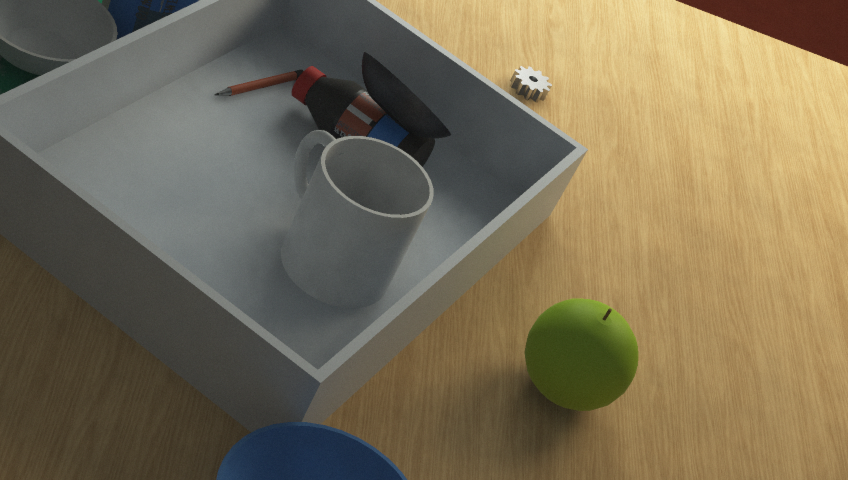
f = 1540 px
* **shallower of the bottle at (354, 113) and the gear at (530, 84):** the bottle
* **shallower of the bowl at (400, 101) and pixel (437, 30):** the bowl at (400, 101)
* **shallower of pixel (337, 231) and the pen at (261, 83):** pixel (337, 231)
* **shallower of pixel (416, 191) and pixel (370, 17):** pixel (416, 191)
